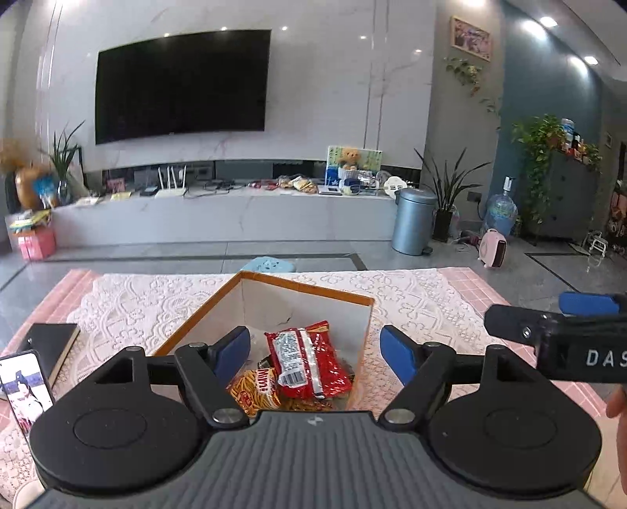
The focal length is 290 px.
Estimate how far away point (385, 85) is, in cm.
170.5
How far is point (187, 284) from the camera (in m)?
0.60
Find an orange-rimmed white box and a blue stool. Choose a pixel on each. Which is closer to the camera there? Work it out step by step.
Orange-rimmed white box: at (262, 303), depth ≈ 45.9 cm
Blue stool: at (264, 264), depth ≈ 124.4 cm
Depths: 45.9 < 124.4
Closer to the camera: orange-rimmed white box
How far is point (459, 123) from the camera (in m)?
1.92
